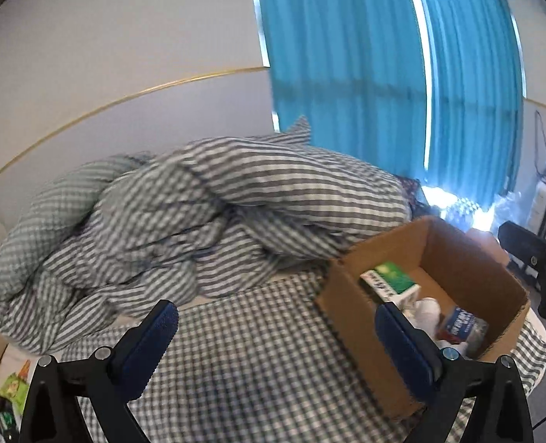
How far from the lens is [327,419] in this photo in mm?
270

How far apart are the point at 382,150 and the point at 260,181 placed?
5.876 feet

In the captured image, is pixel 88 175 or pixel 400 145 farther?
pixel 400 145

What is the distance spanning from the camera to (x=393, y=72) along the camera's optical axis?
148.0 centimetres

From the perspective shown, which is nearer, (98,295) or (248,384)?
(248,384)

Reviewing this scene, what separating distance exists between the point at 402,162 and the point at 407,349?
7.499 feet

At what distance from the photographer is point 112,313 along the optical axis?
0.492 meters

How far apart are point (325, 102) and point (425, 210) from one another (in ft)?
4.026

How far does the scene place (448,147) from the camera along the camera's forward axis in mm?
1761

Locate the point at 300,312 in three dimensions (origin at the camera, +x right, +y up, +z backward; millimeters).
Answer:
(57, -186, -466)

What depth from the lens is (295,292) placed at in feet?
1.721

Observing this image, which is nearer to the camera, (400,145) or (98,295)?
(98,295)

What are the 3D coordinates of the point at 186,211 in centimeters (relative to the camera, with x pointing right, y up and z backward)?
(-16.9, 2.0, -44.7)

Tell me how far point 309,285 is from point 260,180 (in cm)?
26.8

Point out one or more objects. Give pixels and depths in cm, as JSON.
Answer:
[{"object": "checked bed sheet", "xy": [254, 365], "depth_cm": 37.9}, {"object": "cardboard box", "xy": [476, 272], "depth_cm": 32.2}]

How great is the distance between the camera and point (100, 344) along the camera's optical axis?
16.64 inches

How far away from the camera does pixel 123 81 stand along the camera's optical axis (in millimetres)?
920

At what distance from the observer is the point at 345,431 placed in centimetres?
24.1
